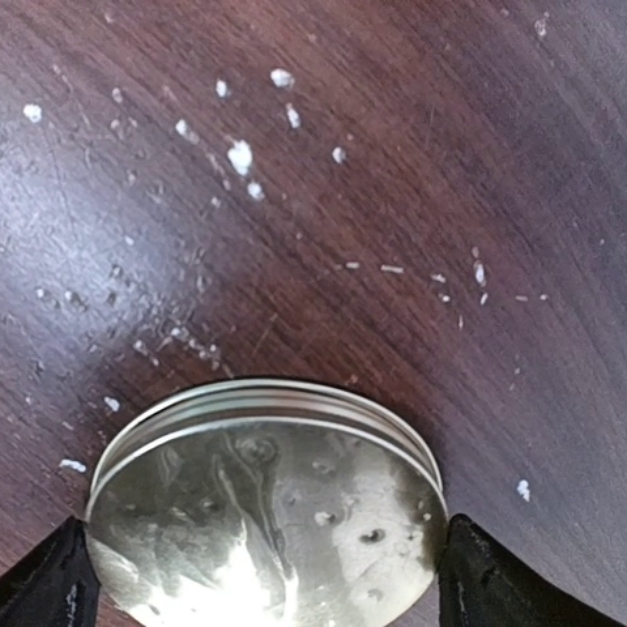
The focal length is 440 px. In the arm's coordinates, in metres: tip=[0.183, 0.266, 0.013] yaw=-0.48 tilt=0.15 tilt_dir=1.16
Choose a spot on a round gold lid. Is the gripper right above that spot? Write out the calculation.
Round gold lid: pixel (257, 502)
Where the gripper would land: (267, 547)
Offset right in the image ≈ -0.001 m
Offset up in the image ≈ 0.020 m
Image right, in the arm's axes = (cos(yaw), sin(yaw)) = (cos(-0.48), sin(-0.48)) = (0.887, -0.462)
Image up, in the arm's axes = (-sin(yaw), cos(yaw)) = (0.462, 0.887)
Move = offset right * image right + offset up * image up = -0.001 * (0.887, -0.462) + 0.020 * (0.462, 0.887) = (0.008, 0.018) m
Target = tip + move = (0.183, 0.266) + (0.008, 0.018) = (0.191, 0.284) m
Distance to move = sqrt(0.008^2 + 0.018^2) = 0.01970 m
Lined up (within 0.02 m)? 0.01970 < 0.02, so yes
